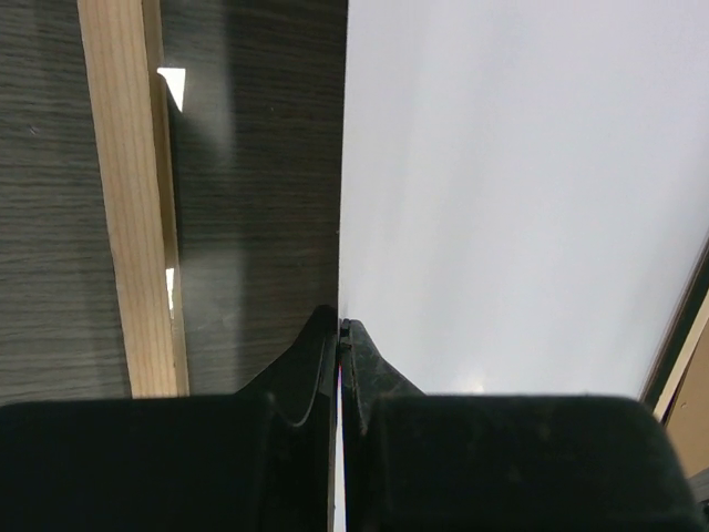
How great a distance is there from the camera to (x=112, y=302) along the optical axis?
163 millimetres

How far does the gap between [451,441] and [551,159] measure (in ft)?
0.697

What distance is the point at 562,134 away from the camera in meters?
0.214

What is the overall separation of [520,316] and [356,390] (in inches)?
7.65

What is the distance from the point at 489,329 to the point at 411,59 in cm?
14.4

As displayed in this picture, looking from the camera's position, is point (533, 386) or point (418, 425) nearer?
point (418, 425)

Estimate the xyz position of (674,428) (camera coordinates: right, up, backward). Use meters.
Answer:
(0.267, -0.136, -0.398)

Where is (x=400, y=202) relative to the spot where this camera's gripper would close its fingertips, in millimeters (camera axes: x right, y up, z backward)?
(23, 45, -47)

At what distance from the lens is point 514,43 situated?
186mm

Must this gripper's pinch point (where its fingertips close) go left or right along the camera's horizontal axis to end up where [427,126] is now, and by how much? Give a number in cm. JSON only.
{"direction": "right", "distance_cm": 3.3}

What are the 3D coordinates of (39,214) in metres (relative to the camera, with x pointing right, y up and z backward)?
(-0.095, 0.016, -0.143)

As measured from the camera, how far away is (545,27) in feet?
0.615

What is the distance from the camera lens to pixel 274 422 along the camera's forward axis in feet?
0.122

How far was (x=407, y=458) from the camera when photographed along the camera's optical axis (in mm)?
32

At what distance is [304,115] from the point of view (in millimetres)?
164

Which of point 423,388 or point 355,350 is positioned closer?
point 355,350

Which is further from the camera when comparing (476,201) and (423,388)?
(423,388)

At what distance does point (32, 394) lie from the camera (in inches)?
6.50

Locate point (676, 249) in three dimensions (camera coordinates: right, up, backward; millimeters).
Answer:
(191, 10, -283)

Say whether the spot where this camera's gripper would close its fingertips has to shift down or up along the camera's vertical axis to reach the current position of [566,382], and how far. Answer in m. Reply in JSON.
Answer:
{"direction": "down", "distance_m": 0.055}

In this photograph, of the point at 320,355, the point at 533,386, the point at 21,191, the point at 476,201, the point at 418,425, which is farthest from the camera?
the point at 533,386

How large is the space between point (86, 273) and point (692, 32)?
0.896 feet

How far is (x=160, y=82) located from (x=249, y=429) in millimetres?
134

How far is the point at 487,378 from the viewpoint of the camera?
0.885 feet

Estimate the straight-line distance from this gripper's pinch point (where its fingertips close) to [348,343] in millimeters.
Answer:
34

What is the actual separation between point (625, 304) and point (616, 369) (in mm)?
54

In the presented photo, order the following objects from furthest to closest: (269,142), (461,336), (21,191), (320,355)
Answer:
(461,336) → (269,142) → (21,191) → (320,355)
